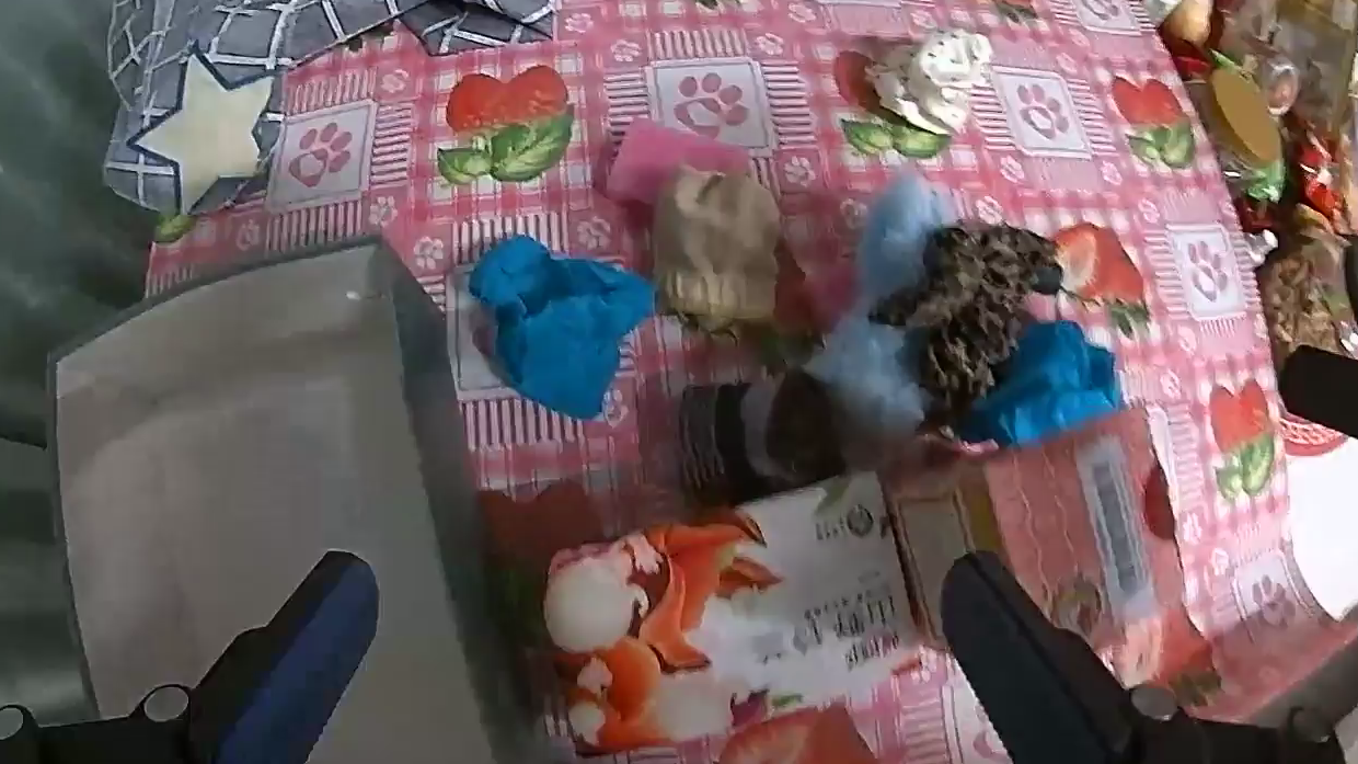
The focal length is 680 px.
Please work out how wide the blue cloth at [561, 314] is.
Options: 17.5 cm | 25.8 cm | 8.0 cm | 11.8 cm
8.0 cm
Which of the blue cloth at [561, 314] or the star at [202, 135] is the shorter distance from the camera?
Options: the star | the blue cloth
the blue cloth
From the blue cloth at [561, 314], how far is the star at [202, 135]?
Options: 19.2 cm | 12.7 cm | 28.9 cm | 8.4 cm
28.9 cm
